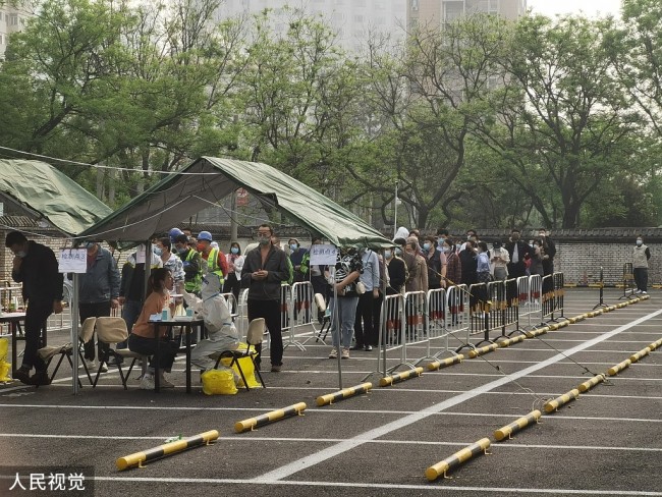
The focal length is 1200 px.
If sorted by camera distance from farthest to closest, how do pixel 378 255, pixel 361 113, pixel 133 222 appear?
1. pixel 361 113
2. pixel 378 255
3. pixel 133 222

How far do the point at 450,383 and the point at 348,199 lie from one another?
145 feet

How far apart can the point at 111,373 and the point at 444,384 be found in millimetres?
4757

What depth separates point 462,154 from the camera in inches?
2218

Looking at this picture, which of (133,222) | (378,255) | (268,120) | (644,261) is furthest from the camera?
(268,120)

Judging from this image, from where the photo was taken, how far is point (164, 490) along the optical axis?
8664 millimetres

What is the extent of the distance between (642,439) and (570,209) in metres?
48.0

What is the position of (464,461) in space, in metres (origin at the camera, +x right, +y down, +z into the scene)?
(1.08, 1.73, 9.70)

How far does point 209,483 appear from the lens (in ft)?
29.3

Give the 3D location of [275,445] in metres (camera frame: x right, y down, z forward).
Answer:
(-0.49, 1.74, 10.59)

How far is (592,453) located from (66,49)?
96.7 feet

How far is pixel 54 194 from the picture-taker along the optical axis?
51.9 feet

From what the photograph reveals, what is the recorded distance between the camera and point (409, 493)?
862 centimetres

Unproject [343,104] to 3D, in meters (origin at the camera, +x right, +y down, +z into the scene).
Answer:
(0.57, -6.41, 53.31)

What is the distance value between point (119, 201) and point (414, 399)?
2846cm

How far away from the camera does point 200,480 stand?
9.05 meters

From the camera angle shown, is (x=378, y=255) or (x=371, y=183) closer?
(x=378, y=255)

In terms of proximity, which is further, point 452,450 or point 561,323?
point 561,323

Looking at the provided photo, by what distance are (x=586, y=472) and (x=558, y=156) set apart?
48.6 meters

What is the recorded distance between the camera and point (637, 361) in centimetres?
1828

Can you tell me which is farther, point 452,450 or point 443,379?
point 443,379

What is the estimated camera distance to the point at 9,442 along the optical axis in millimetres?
10844

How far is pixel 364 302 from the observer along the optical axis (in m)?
19.3
